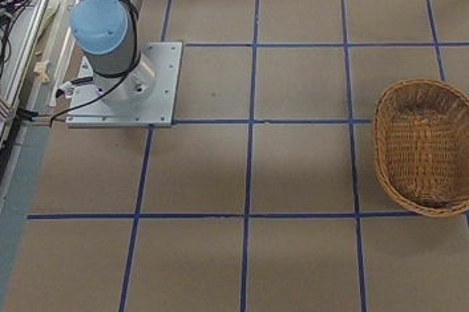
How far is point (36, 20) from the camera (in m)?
2.245
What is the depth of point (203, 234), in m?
1.046
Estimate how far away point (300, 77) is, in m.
1.253
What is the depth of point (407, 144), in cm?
112.9
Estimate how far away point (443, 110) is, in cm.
116.5
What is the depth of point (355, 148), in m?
1.145
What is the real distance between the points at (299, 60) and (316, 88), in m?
0.100
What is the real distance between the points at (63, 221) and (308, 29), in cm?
77.1
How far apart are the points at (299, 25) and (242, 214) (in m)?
0.569
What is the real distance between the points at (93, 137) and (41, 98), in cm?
124.5
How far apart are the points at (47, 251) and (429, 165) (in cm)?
84.9
